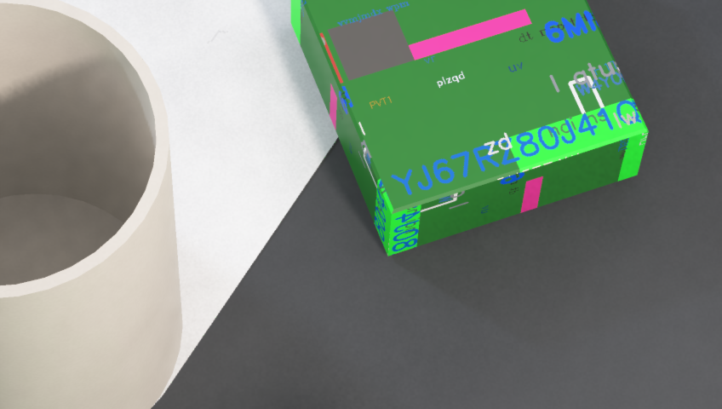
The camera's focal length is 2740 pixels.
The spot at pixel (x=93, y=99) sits 67.7 cm from the camera.
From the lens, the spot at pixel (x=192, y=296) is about 72.7 cm away.
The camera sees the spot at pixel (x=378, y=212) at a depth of 72.6 cm.
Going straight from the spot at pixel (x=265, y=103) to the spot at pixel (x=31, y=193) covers 7.0 cm.
